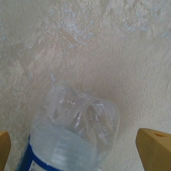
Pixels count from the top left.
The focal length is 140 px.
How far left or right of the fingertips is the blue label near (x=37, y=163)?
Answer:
0.021 m to the left
